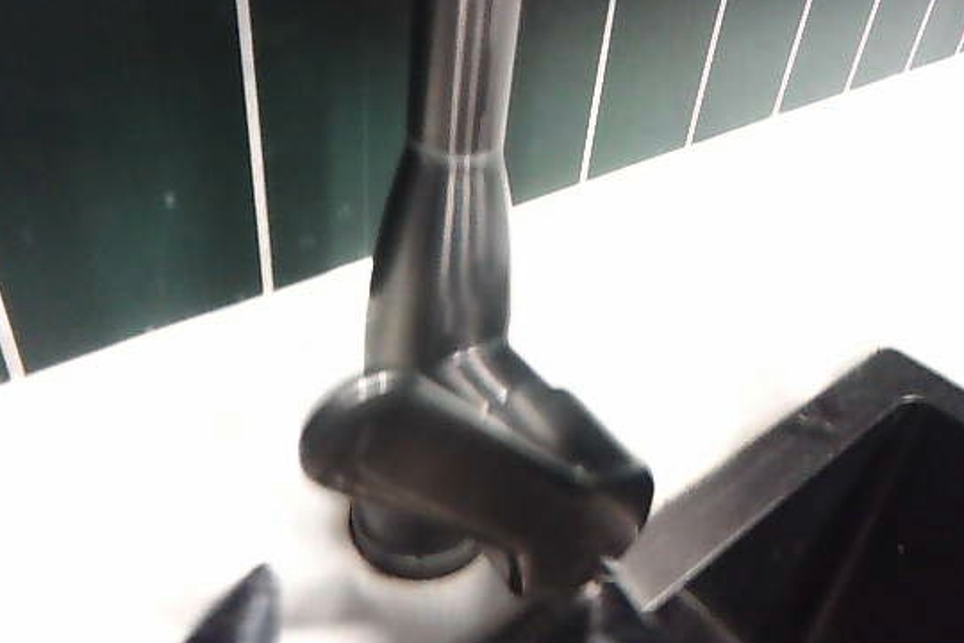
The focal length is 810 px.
The approach depth from the fingertips to the faucet is about 4 centimetres.
